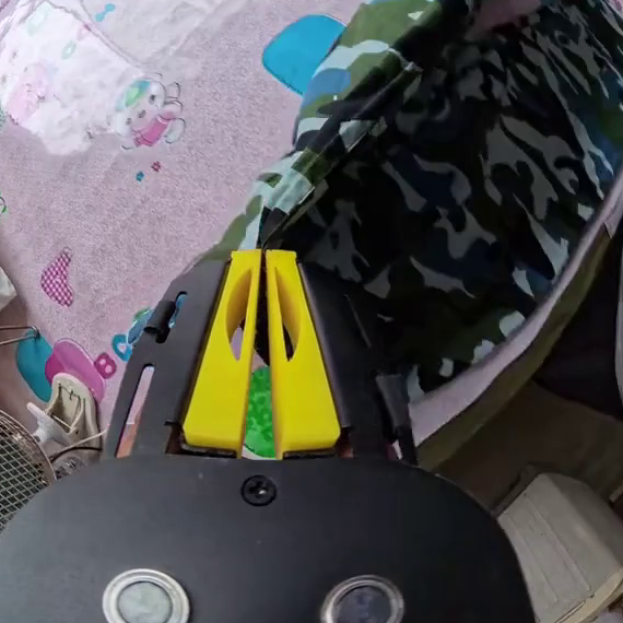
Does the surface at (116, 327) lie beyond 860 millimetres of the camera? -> no
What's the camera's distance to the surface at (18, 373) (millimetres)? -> roughly 427 millimetres
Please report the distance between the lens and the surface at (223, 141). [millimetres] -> roughly 351 millimetres
